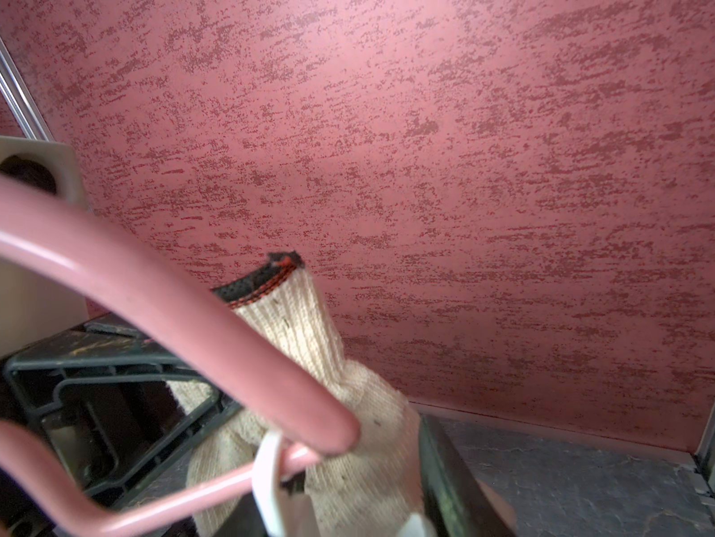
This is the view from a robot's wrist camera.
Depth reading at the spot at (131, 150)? The image puts the spot at (131, 150) at a depth of 59.4 cm.
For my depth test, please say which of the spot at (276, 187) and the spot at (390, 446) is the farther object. Seen from the camera, of the spot at (276, 187) and the spot at (390, 446) the further one is the spot at (276, 187).
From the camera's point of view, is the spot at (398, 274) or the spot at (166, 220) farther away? Comparing the spot at (398, 274) and the spot at (166, 220), the more distant object is the spot at (166, 220).
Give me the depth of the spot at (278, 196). The spot at (278, 196) sits 50.6 cm from the camera.
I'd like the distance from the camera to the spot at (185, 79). The camera is separated from the spot at (185, 79) by 47.4 cm.
